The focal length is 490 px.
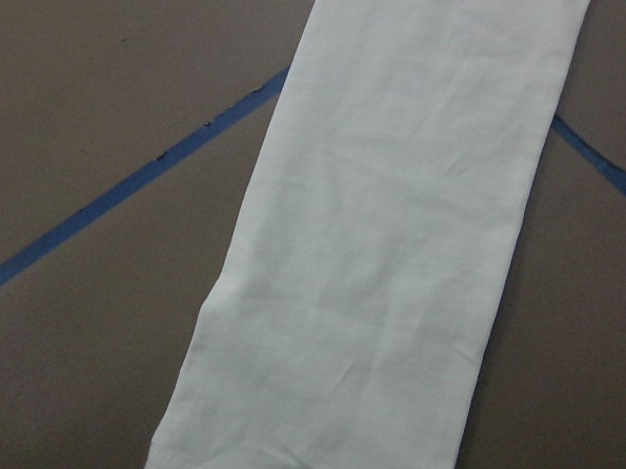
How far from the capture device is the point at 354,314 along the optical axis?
21.3cm

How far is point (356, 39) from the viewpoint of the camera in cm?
25.6

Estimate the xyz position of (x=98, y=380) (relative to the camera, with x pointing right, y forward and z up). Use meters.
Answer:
(-0.097, 0.219, -0.066)

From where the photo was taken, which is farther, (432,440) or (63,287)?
(63,287)

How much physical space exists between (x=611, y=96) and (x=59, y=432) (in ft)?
0.992

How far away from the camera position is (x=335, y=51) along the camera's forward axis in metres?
0.256

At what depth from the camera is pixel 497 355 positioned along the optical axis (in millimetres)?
208

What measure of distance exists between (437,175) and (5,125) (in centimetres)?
23.0

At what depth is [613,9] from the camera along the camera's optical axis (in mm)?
255

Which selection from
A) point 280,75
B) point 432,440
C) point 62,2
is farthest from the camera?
point 62,2

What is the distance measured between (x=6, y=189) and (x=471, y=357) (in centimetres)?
24.3

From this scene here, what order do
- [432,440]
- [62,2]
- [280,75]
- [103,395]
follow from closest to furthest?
[432,440] < [103,395] < [280,75] < [62,2]

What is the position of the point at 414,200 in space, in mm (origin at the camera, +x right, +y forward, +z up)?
(47, 227, 16)

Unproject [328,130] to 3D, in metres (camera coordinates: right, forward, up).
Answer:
(0.008, 0.243, 0.051)

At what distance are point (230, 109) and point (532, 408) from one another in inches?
7.80

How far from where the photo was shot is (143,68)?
26.8cm

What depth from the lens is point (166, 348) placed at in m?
0.221

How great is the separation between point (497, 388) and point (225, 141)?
0.562ft

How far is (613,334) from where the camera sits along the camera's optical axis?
0.679 feet

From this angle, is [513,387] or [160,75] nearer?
[513,387]

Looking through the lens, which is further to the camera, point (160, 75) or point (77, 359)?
point (160, 75)

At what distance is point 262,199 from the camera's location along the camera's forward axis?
0.771 ft

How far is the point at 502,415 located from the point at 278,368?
9.4 centimetres
